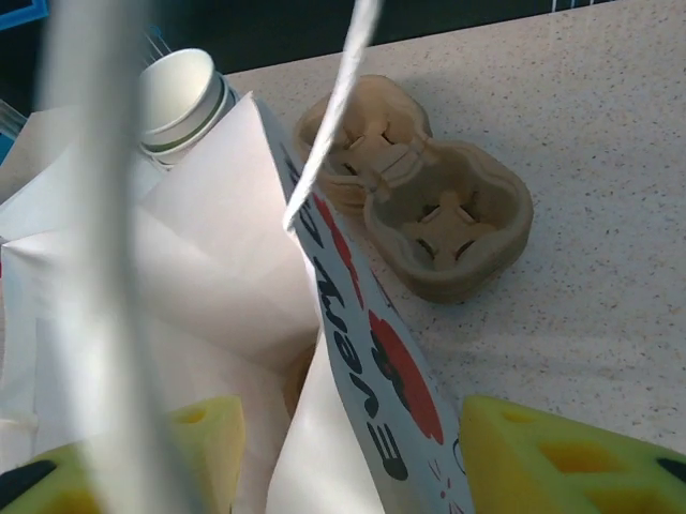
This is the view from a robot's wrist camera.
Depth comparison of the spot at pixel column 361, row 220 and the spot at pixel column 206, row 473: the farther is the spot at pixel column 361, row 220.
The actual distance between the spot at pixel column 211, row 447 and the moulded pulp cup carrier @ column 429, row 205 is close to 294 mm.
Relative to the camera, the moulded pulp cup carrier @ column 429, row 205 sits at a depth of 342 mm.
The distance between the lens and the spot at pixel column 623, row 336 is 306 mm.
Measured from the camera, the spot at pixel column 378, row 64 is 519 mm away.
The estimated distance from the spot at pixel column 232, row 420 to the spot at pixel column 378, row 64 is 518 mm.
